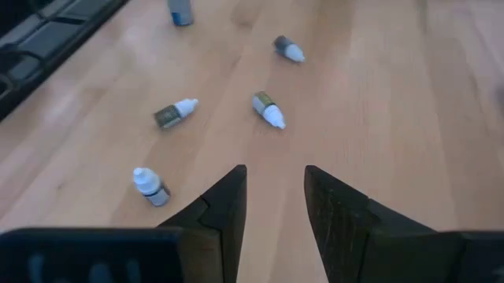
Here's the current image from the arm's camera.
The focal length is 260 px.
(1) A scanner reads this picture one horizontal line at a time, beginning with the top line. Which of the white cap at (186, 105) or the white-capped bottle at (150, 184) does it reach first?
Solution: The white cap.
(2) Viewing this photo on a small screen that starts at the top and scrolls down, which of the white-capped bottle at (150, 184) or the white cap at (186, 105) comes into view first?
Solution: The white cap.
(3) If the wrist camera were remounted upside down, on which side of the white-capped bottle at (150, 184) would the gripper show up in its photos, left or right?
Solution: Left.
